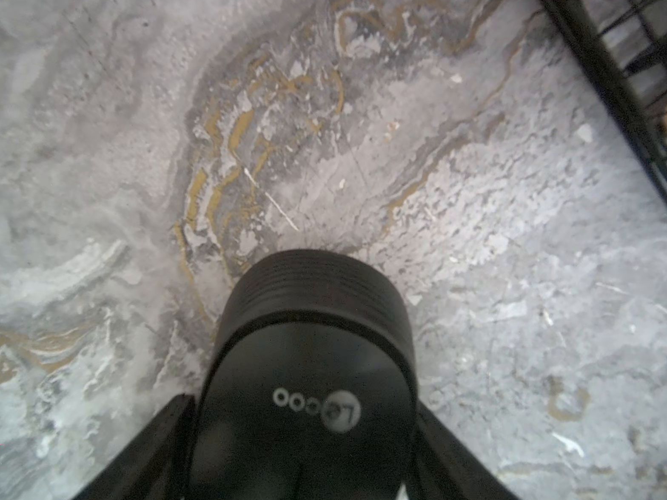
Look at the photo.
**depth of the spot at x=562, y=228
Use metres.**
0.11

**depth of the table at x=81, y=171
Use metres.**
0.09

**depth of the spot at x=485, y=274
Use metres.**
0.10

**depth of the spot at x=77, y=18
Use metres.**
0.08

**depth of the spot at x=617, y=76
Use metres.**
0.10

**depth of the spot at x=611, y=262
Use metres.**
0.11

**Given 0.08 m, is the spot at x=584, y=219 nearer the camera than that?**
no

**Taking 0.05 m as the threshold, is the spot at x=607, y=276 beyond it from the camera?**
yes

